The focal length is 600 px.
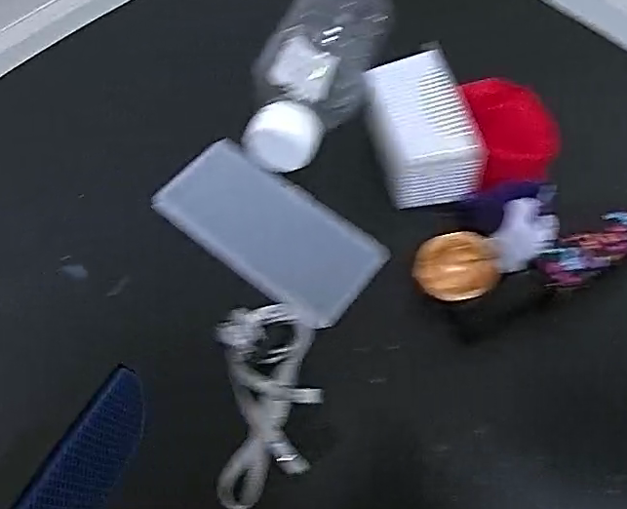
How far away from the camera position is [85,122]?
1.062 feet

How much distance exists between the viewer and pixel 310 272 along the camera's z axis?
10.80 inches

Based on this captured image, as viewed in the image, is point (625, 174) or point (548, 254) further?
point (625, 174)

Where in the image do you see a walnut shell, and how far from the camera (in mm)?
(453,267), 270 mm

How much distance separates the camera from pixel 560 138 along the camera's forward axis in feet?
1.107

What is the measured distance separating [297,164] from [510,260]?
0.111m

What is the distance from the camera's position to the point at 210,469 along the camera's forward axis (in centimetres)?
23.1

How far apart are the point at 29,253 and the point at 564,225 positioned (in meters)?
0.279

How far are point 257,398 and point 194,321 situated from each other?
0.150 ft

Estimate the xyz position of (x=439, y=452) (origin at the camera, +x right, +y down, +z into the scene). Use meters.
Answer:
(0.051, 0.084, 0.238)

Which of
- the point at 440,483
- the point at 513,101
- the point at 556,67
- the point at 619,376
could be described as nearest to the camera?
the point at 440,483

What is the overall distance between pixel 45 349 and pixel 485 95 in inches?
9.51

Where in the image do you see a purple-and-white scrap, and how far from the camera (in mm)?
[520,224], 262 mm

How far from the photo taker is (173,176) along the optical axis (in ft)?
1.008

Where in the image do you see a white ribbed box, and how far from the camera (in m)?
(422, 127), 0.274 m

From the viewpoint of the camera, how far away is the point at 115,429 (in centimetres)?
10.2

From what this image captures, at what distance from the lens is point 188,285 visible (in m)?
0.275

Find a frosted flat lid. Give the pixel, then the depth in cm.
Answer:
(271, 230), 28.4 cm

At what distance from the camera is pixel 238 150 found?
319 millimetres

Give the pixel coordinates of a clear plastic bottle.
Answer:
(325,53)

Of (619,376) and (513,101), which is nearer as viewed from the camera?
(619,376)

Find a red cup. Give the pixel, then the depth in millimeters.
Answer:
(514, 132), 279 millimeters

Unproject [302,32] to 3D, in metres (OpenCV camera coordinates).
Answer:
(-0.007, -0.113, 0.291)
